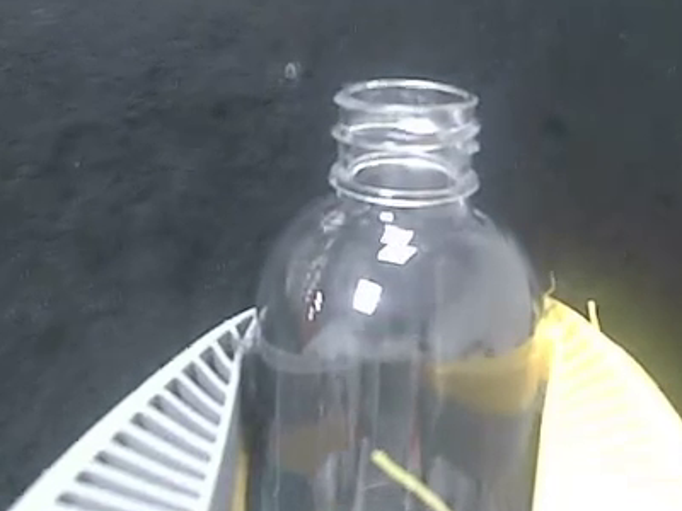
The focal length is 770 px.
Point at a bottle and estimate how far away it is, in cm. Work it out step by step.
Pixel: (393, 350)
Edge pixels: (251, 342), (531, 342)
Size in the image = 531 - 251 = 280 px
Actual size: about 3.9 cm
Depth = focal length * actual size / size in the image = 770 * 3.9 / 280 = 10.7 cm
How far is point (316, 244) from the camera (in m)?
0.11
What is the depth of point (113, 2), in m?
0.31
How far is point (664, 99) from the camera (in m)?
0.32
